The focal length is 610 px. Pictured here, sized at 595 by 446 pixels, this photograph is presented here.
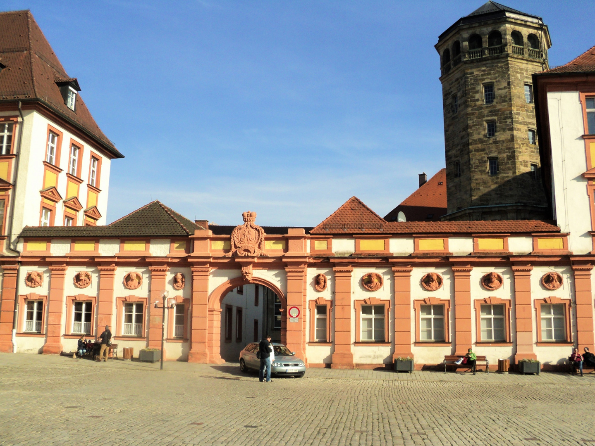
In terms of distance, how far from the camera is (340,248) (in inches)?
1120

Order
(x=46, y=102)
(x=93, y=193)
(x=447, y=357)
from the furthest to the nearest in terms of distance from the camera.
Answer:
(x=93, y=193) > (x=46, y=102) > (x=447, y=357)

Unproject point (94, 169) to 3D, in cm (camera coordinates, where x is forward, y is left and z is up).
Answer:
(3872, 1283, 338)

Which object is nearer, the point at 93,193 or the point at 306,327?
the point at 306,327

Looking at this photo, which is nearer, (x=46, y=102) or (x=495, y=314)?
(x=495, y=314)

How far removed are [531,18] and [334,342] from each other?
1207 inches

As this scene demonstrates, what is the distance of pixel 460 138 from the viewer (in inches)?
1766

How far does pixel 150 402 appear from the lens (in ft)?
52.4

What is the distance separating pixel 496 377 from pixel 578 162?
10.8 meters

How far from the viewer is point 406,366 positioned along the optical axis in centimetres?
2595

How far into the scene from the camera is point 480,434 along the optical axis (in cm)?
1248

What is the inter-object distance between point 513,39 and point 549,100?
687 inches

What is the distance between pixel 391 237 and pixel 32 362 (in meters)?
16.4

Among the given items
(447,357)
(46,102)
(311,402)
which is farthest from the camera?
(46,102)

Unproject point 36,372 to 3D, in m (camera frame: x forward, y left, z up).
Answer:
(21.98, 9.36, -5.35)

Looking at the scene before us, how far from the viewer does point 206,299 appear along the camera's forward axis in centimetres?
2855

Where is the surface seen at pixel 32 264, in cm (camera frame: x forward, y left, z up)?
(3033, 1307, -205)

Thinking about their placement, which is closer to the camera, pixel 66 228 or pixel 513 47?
pixel 66 228

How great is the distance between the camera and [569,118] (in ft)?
94.2

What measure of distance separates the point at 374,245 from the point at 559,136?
10066mm

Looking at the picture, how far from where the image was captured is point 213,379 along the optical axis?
22641 mm

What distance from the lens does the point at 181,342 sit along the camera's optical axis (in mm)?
28500

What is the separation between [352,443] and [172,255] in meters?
19.3
